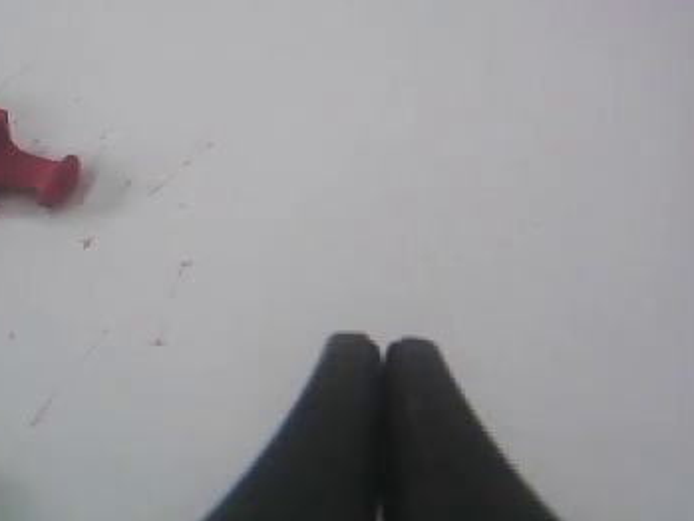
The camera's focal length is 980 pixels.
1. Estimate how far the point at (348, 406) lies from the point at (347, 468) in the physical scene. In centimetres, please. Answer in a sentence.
I'd say 1.1 centimeters.
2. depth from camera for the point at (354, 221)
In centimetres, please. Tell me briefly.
Approximately 38.6 centimeters.
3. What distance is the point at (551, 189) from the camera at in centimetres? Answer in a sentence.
That's 39.9 centimeters.
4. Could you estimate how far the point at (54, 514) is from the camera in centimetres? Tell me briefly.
29.6 centimeters from the camera.
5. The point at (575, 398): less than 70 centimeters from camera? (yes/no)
Yes
